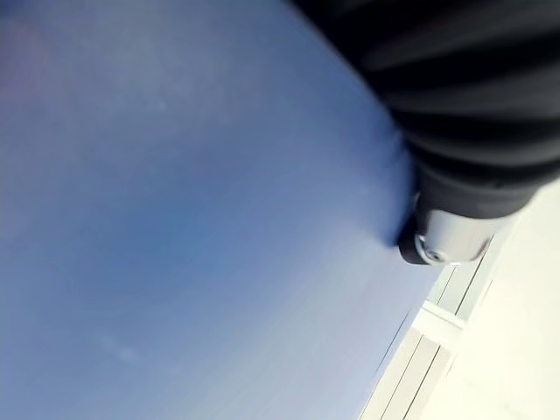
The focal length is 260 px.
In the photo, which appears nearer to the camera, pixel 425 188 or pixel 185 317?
pixel 185 317

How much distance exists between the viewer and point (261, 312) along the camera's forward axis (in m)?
0.077

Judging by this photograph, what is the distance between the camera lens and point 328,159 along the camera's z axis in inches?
2.90

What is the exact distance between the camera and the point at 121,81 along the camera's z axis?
0.141 ft

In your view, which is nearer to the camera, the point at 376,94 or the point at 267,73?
the point at 267,73

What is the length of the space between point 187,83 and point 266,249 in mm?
43

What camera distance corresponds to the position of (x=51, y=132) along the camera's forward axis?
0.040 metres

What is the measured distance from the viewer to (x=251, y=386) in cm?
8.2

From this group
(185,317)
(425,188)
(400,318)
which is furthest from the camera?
(400,318)

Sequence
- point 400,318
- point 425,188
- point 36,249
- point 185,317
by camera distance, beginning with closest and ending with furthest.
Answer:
1. point 36,249
2. point 185,317
3. point 425,188
4. point 400,318

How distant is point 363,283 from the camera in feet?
0.342

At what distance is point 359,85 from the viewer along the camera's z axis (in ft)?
0.233

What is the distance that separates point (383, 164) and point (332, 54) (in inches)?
1.56

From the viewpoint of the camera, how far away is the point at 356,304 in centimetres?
10.6

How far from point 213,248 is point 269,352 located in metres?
0.041

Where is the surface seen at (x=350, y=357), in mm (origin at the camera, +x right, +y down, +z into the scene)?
(28, 63, 120)

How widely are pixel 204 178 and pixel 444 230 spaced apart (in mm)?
82

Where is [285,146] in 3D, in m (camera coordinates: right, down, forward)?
(-0.001, -0.017, 0.064)

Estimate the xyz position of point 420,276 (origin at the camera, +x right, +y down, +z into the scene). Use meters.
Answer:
(0.068, 0.030, 0.138)

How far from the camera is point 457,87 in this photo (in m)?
0.051

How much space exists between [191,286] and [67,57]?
0.047m

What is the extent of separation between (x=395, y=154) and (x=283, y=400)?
9.6cm
